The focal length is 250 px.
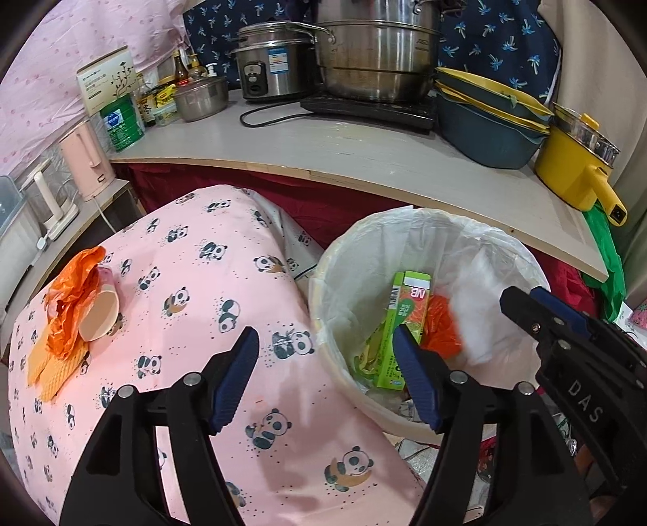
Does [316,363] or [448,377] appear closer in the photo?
[448,377]

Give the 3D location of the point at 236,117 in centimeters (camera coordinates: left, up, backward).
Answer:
(23.1, 38.1, -54.4)

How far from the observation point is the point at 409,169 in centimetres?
32.1

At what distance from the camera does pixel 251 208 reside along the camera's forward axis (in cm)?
32.6

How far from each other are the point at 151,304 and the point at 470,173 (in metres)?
0.470

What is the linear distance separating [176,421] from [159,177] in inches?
31.80

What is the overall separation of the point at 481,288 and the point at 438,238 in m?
0.091

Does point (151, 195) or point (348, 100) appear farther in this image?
point (151, 195)

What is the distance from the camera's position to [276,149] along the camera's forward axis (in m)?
0.377

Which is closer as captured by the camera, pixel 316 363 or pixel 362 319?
pixel 316 363

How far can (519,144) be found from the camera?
0.275m

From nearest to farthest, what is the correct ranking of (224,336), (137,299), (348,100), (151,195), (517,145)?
(224,336) → (137,299) → (517,145) → (348,100) → (151,195)

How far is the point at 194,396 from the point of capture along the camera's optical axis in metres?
0.064

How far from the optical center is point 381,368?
0.311 meters

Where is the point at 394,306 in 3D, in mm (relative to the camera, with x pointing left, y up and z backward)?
(-96, -60, -328)

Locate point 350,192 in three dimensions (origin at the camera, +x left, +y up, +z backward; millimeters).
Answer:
(-38, 102, -356)

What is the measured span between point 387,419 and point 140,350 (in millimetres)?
242

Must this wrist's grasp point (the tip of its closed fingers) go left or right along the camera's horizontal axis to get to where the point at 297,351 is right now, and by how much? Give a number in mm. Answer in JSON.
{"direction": "left", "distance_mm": 22}

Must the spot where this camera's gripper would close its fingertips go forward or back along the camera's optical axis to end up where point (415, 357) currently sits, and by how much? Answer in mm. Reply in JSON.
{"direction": "back", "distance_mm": 41}

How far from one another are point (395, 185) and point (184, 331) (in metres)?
0.292

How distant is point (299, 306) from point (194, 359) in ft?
0.369

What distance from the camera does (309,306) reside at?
21.0 centimetres

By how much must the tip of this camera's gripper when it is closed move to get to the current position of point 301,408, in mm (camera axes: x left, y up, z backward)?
(17, -75, -32)

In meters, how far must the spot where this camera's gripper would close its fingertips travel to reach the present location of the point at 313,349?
0.075

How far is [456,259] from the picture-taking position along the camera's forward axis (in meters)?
0.291

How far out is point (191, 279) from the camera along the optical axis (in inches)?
9.78

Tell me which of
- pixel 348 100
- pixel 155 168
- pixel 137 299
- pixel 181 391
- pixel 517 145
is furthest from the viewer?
pixel 155 168
